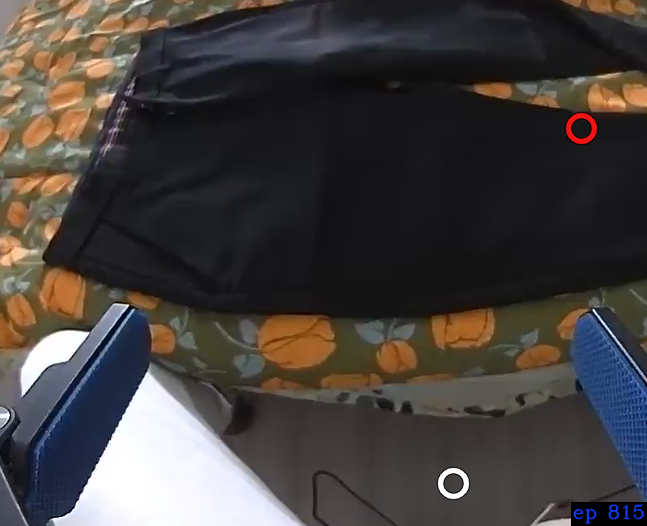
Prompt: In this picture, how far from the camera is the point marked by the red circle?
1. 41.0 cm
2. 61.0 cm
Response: 1.

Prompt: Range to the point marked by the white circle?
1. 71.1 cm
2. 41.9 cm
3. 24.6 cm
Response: 1.

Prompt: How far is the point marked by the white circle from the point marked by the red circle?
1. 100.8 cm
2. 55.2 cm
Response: 2.

